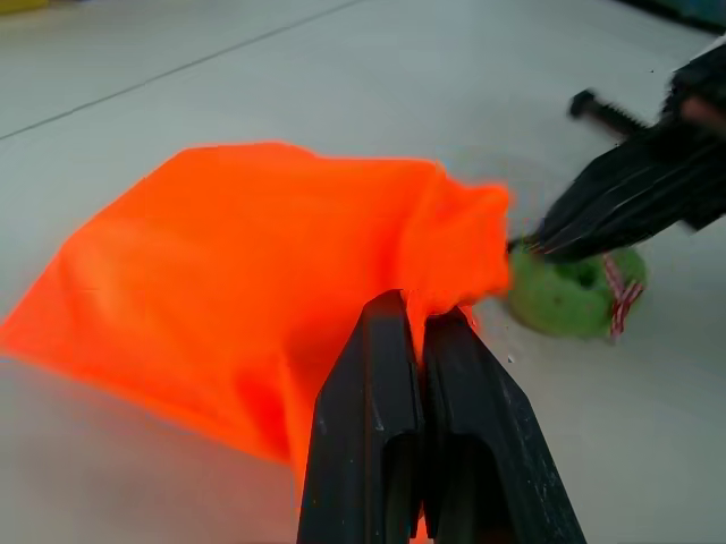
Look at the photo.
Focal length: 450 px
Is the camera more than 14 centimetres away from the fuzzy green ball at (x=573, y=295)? Yes
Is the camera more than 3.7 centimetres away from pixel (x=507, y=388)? Yes
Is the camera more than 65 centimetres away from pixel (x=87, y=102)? No
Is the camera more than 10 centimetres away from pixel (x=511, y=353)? Yes
